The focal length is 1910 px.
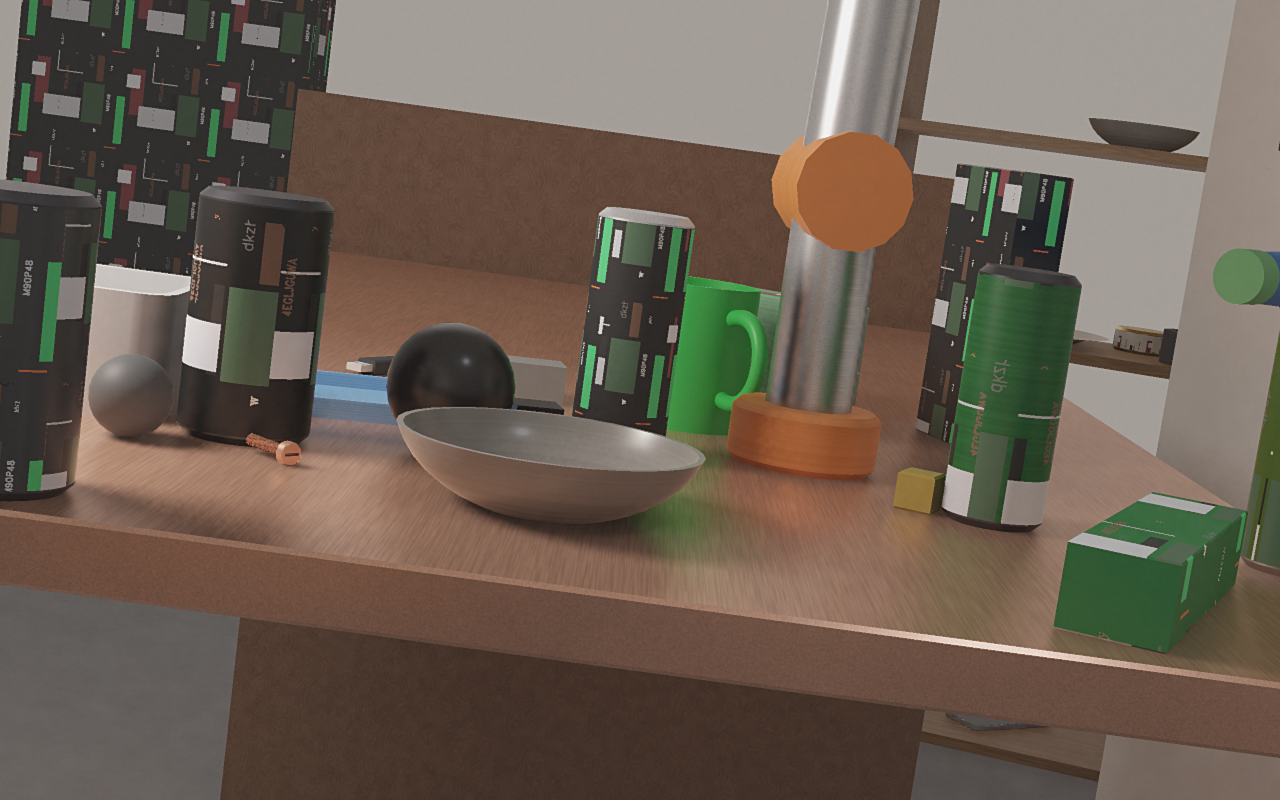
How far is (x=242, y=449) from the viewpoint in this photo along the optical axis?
922 mm

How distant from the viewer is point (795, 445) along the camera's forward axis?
1058mm

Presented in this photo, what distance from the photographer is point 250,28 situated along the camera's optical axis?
3.392 metres

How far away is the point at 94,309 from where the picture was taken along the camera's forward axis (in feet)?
3.093

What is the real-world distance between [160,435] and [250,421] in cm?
4.5

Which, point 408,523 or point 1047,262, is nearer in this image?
point 408,523

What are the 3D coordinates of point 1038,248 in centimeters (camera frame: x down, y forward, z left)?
(-9.7, 122.1, -25.5)

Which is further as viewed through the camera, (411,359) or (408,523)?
(411,359)

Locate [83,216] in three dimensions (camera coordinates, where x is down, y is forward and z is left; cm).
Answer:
(-7.2, 74.8, 21.9)

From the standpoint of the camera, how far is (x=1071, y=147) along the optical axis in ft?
8.851

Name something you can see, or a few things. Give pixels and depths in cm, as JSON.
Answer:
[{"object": "can", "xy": [1010, 397], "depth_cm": 96.7}, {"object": "ball", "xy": [450, 371], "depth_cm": 95.7}]

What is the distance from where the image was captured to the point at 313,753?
7.237 ft

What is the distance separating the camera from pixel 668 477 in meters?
0.836

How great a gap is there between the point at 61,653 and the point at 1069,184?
190.8 cm

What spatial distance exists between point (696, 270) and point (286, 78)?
4.978ft

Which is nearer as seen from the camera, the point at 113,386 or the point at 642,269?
the point at 113,386

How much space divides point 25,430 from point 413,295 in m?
1.023

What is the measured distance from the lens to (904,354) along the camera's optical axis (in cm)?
184.4
